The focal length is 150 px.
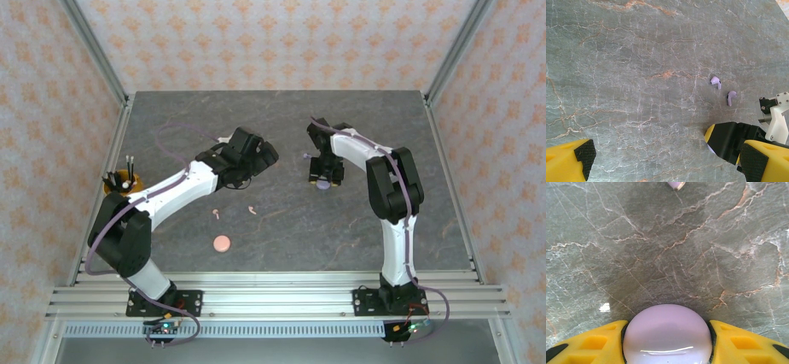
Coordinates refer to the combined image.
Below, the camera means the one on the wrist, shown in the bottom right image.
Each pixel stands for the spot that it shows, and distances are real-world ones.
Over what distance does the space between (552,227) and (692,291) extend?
0.252 ft

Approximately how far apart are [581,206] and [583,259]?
0.026 m

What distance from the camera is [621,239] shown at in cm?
7.1

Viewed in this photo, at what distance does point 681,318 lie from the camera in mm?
74

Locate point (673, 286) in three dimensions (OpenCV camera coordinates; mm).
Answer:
(2, 8, 82)

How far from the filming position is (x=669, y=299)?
0.085 meters

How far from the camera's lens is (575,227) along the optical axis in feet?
0.228

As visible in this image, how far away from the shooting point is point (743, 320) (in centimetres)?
9.1

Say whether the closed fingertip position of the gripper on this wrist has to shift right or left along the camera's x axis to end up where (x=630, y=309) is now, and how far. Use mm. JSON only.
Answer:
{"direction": "left", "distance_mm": 23}

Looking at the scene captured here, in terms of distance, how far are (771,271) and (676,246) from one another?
0.169 ft

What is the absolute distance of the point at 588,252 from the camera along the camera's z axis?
0.244 ft

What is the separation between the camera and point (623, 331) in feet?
0.253

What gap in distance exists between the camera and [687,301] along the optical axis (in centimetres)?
8.6

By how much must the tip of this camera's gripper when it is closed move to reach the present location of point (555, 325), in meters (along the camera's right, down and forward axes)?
(-0.073, -0.001, 0.001)

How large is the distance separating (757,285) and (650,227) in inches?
2.57

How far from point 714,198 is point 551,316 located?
11.3cm

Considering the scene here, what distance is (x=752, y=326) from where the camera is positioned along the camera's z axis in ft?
0.305

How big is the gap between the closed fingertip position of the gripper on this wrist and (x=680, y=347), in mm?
24

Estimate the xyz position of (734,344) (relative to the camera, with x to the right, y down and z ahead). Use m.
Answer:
(0.031, 0.034, 0.070)

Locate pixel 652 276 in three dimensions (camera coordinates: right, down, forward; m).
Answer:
(-0.009, 0.003, 0.079)
